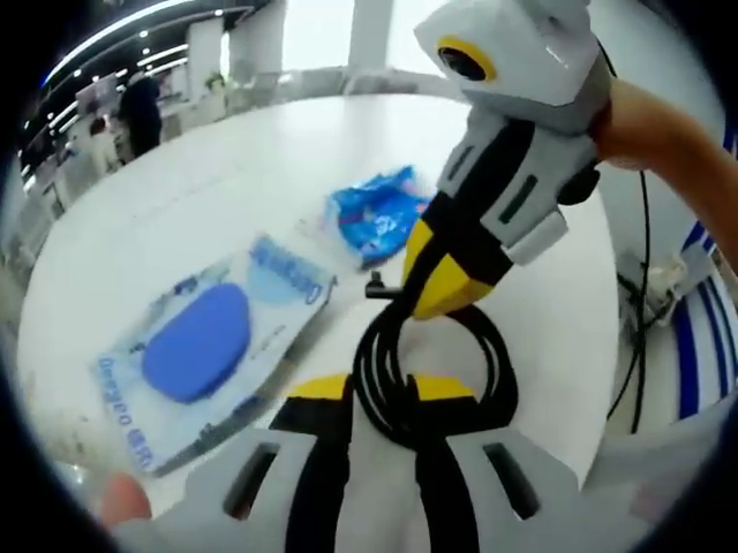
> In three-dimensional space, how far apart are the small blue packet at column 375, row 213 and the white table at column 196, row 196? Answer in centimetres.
27.3 centimetres.
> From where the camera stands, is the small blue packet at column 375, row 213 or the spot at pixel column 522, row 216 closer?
The spot at pixel column 522, row 216.
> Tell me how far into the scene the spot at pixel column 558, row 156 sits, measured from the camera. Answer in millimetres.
71 millimetres.
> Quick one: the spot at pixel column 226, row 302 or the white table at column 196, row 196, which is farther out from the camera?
The white table at column 196, row 196.
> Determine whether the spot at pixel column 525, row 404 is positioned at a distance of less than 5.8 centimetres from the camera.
No.
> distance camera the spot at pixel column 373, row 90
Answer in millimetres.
1151 millimetres.
